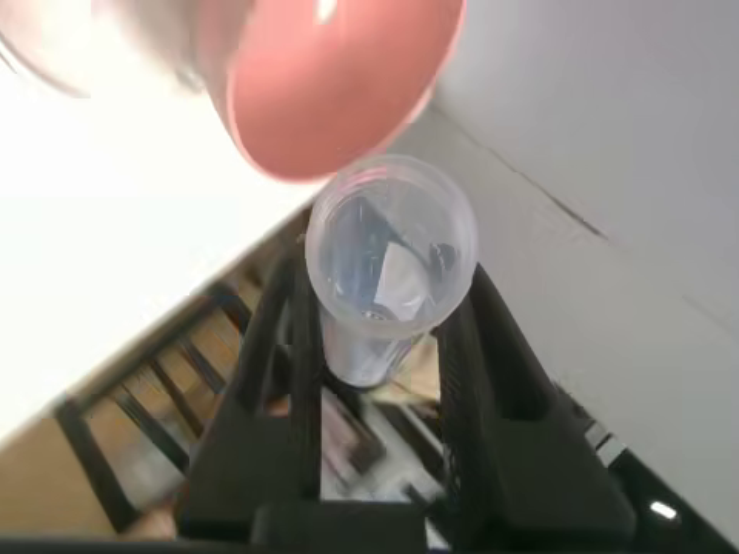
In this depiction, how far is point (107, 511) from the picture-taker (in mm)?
762

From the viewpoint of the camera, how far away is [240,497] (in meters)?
0.069

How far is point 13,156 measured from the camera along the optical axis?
22.9 cm

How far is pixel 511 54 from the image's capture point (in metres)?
0.352

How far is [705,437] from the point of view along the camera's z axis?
0.482 m

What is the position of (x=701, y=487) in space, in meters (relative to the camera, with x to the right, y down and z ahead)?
(0.352, 0.224, 0.551)

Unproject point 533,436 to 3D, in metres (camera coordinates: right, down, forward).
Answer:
(0.025, 0.025, 0.078)

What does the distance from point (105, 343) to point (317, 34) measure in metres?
0.274

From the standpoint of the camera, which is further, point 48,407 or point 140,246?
point 48,407

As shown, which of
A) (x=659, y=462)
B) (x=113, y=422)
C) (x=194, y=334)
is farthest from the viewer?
(x=113, y=422)

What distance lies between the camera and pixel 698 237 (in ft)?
1.102

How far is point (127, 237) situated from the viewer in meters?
0.316

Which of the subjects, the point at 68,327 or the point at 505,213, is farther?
the point at 505,213

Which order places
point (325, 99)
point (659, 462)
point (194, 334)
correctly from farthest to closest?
point (194, 334) > point (659, 462) > point (325, 99)

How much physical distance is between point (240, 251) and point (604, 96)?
0.285m

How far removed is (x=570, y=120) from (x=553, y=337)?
30.6 centimetres

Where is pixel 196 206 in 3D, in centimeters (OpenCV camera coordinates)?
(-12.1, -4.9, 34.1)

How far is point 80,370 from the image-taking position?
37.5 cm

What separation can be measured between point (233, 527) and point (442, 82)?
0.428 metres

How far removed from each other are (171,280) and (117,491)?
1.965 ft

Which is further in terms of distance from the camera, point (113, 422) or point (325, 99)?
point (113, 422)

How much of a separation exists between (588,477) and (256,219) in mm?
356

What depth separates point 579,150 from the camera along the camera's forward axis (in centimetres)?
36.6
